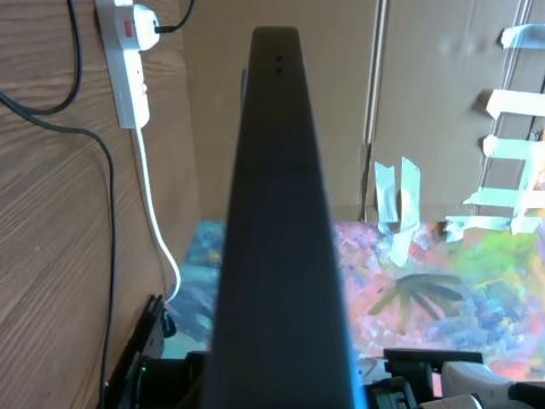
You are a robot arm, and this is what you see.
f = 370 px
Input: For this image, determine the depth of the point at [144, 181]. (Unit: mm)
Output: Looking through the camera, the point at [144, 181] is about 572 millimeters away.
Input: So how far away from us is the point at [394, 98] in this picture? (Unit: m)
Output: The point at [394, 98] is at a depth of 0.877 meters.
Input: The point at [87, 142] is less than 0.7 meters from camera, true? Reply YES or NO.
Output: YES
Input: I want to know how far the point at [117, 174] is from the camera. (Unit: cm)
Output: The distance from the camera to the point at [117, 174] is 49.4 centimeters.
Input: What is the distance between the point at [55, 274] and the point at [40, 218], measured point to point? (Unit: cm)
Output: A straight line from the point at [55, 274] to the point at [40, 218] would be 6.0 centimeters long.
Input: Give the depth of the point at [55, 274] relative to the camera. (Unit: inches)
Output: In camera coordinates, the point at [55, 274] has a depth of 14.1 inches.
